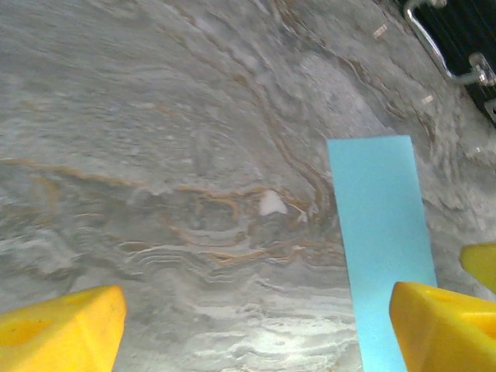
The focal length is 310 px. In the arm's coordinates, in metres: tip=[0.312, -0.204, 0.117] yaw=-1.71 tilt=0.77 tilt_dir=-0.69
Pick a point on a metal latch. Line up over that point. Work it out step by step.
Metal latch: pixel (483, 75)
Where the gripper would land: (181, 273)
Gap right in the picture ≈ 0.277 m
Gap up in the picture ≈ 0.177 m
Picture right, in the arm's axes = (cos(yaw), sin(yaw)) = (cos(-1.71), sin(-1.71)) = (-0.139, -0.990)
Picture up, in the arm's axes = (-sin(yaw), cos(yaw)) = (0.990, -0.139)
Move = gap right × picture right + gap up × picture up = 0.277 × (-0.139, -0.990) + 0.177 × (0.990, -0.139) = (0.137, -0.299) m
Target = tip + move = (0.312, -0.204) + (0.137, -0.299) = (0.449, -0.503) m
Distance to move = √(0.137² + (-0.299)²) = 0.329 m
Lined up already (within 0.02 m)? 0.329 ≥ 0.02, so no
